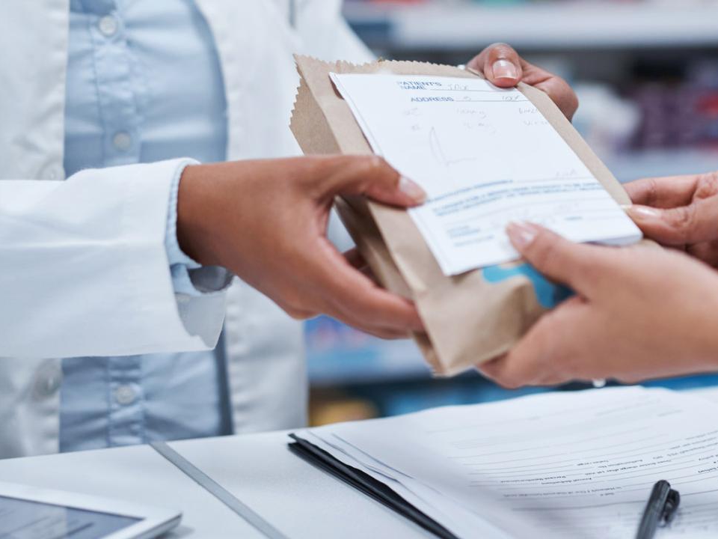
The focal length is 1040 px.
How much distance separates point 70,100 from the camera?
3.45 feet

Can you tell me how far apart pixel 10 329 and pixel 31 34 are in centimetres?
31

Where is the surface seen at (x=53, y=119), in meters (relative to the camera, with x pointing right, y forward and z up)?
(-0.28, 1.02, 0.14)

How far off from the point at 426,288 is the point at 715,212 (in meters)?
0.35

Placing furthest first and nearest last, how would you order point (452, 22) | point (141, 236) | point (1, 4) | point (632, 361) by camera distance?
1. point (452, 22)
2. point (1, 4)
3. point (141, 236)
4. point (632, 361)

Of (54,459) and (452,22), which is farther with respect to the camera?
(452,22)

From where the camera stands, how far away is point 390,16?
1894 mm

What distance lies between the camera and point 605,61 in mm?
2369

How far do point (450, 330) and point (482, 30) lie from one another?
134 centimetres

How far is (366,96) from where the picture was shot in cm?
82

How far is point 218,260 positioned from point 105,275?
0.28 ft

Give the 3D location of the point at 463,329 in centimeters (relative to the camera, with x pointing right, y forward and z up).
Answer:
(7, 69, -4)

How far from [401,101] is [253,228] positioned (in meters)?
0.17

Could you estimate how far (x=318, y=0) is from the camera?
1253 mm

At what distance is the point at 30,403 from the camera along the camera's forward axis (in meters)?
1.02

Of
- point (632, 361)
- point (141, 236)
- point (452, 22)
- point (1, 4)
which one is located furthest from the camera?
point (452, 22)

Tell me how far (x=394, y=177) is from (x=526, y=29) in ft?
4.33

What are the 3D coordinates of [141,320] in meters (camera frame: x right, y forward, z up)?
(-0.16, 0.82, -0.04)

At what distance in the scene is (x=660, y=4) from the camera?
2.00 meters

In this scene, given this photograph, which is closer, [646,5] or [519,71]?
[519,71]

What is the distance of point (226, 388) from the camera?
115 cm

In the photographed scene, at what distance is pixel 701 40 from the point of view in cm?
203
